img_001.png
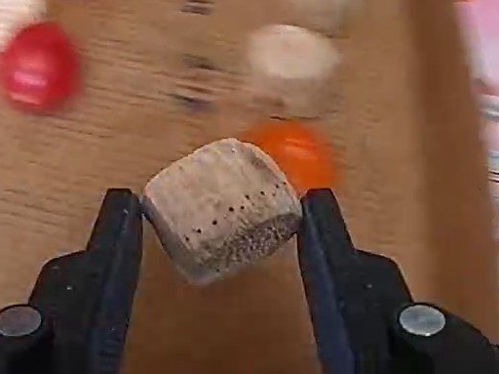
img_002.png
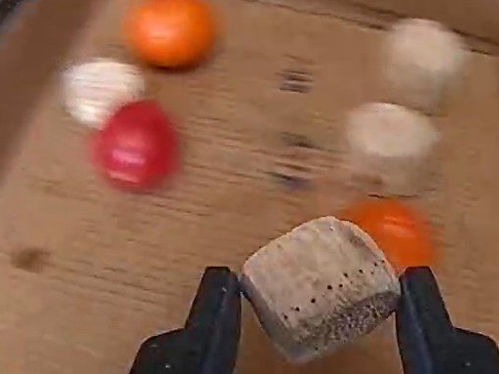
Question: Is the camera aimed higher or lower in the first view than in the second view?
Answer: lower

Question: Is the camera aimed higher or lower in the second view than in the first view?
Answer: higher

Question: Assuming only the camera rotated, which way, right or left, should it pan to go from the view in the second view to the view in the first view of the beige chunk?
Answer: right

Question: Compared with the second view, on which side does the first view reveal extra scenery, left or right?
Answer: right

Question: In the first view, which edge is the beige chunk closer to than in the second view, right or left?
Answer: left

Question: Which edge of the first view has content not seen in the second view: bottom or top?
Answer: bottom

